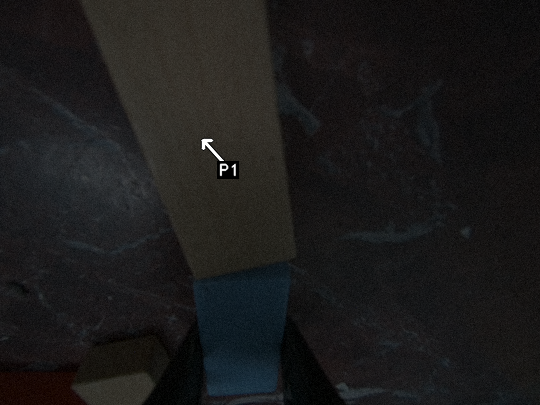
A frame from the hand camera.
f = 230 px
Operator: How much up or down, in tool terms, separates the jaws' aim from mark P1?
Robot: Up by 0.077 meters.
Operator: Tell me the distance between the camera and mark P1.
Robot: 0.047 meters.
